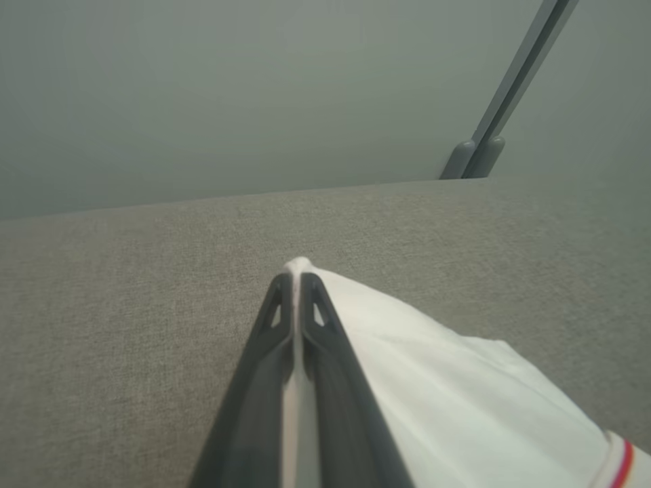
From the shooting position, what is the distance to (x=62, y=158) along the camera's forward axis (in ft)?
1.25

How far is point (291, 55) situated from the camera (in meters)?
0.39

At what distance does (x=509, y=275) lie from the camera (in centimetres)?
19.9

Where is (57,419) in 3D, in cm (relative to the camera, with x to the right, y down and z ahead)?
(-9.4, 6.2, 10.5)

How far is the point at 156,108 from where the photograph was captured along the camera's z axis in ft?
1.27

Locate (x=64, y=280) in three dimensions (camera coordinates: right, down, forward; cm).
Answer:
(-12.1, 1.7, 14.4)

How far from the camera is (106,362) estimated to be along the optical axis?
0.12 m

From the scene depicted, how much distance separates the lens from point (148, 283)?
15.1cm

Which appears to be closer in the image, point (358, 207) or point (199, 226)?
point (199, 226)

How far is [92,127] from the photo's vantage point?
375 mm

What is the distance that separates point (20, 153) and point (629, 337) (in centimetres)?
57.8

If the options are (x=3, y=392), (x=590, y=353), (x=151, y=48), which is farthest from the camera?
(x=151, y=48)

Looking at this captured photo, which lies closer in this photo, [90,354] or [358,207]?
[90,354]

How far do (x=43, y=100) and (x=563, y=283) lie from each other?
0.50 metres

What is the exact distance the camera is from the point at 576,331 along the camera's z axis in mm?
178

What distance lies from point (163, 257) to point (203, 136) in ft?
1.03

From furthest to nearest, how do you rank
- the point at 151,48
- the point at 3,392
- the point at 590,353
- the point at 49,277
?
the point at 151,48 → the point at 590,353 → the point at 49,277 → the point at 3,392

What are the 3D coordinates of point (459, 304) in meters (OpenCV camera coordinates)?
(0.070, 0.032, 0.176)

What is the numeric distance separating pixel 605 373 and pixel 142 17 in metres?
0.46

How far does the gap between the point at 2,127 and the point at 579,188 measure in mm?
587

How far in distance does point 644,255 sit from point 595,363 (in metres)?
0.13

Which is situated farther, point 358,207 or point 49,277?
point 358,207

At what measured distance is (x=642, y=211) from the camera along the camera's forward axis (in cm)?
29.4
